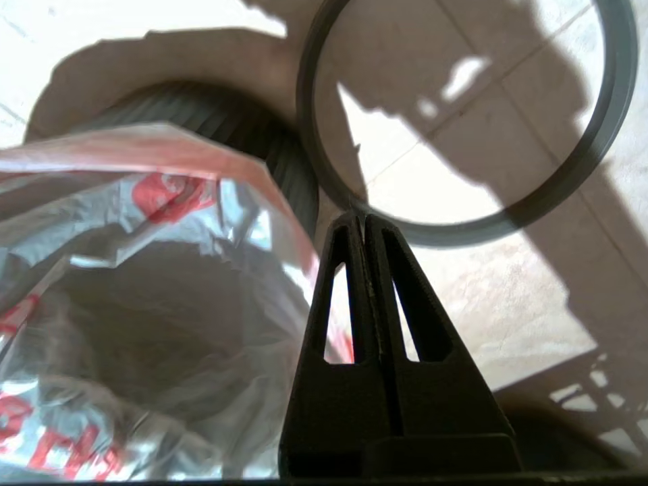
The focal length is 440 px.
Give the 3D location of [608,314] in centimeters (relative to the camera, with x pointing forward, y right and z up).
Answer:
(47.9, 31.9, -8.1)

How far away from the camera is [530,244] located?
16.90 inches

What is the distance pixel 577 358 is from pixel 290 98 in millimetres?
456

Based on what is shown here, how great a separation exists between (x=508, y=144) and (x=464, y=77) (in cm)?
7.3

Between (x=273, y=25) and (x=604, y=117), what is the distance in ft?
0.906

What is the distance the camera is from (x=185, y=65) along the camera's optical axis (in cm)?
35.1

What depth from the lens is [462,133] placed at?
366mm

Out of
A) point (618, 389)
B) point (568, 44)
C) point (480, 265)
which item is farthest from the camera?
point (618, 389)

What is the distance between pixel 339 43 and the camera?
1.080 feet

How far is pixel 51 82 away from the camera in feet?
1.219

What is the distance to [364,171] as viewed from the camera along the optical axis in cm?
39.2

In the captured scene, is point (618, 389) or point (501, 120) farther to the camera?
point (618, 389)

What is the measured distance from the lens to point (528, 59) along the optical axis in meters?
0.329

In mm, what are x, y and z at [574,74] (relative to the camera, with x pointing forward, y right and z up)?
(334, 195, 131)

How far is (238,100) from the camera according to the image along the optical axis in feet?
1.166

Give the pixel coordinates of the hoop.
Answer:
(613,122)

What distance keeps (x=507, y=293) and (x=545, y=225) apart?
0.295ft
